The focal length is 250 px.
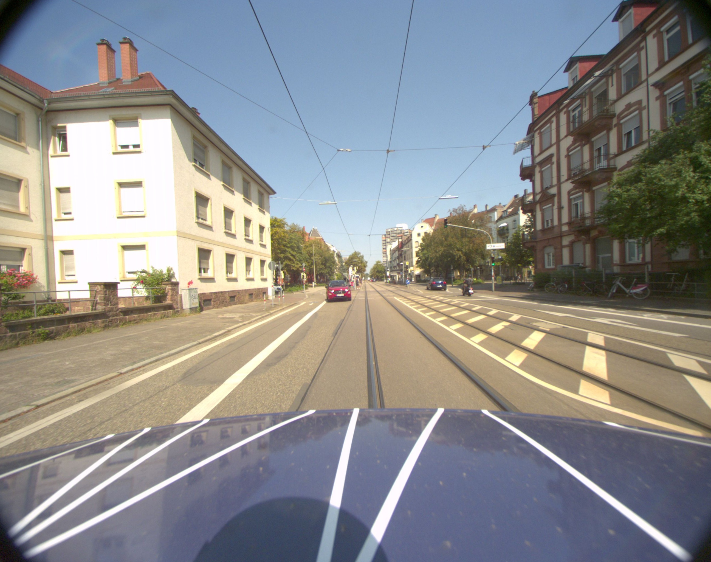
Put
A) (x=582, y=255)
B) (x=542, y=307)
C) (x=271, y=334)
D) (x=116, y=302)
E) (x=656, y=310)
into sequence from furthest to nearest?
(x=582, y=255), (x=542, y=307), (x=656, y=310), (x=116, y=302), (x=271, y=334)

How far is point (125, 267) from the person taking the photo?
12.0m

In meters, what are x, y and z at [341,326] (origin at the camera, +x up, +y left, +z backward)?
(-1.52, 0.54, -8.82)

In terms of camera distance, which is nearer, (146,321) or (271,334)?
(271,334)

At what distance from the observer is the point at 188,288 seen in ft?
41.2

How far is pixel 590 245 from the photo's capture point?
1899 centimetres

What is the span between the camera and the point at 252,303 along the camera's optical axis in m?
19.0

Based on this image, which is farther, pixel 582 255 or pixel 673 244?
pixel 582 255

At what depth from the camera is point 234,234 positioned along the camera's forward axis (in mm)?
17144

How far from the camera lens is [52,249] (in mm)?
11919

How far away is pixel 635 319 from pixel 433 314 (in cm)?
677

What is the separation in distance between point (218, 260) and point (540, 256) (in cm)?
2780

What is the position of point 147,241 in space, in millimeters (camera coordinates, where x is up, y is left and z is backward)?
(2012, 9858, -11784)

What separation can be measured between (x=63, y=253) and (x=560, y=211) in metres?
33.4

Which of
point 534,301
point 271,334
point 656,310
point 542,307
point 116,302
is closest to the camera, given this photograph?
point 271,334

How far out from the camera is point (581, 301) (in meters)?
13.3

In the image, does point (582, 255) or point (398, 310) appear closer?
point (398, 310)

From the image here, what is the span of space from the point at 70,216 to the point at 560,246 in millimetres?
33451

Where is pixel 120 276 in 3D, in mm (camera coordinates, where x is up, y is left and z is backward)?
(334, 11267, -11877)

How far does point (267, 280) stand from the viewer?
2275cm

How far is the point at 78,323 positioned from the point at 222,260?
8382mm

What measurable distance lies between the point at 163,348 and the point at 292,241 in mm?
43399

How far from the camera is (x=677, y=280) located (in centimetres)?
1088
